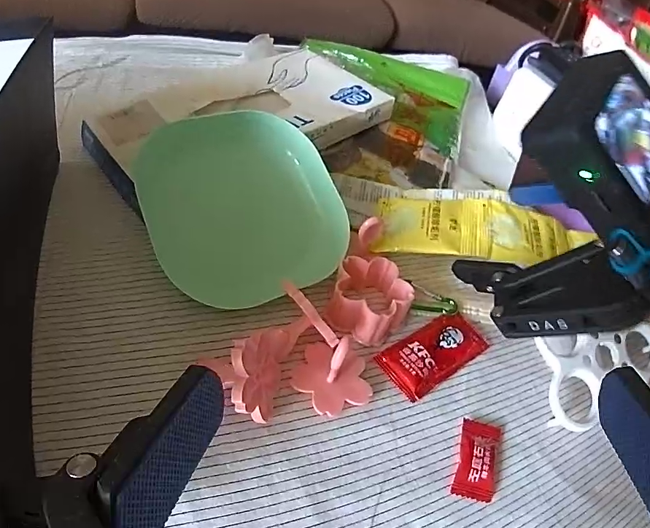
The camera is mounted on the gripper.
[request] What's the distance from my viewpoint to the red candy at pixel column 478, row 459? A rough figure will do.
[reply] 22 cm
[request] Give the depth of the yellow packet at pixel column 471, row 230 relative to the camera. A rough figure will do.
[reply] 31 cm
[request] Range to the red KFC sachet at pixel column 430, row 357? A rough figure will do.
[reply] 26 cm
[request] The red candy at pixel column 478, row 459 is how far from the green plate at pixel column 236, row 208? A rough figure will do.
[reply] 21 cm
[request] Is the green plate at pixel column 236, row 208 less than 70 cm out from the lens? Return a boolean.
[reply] true
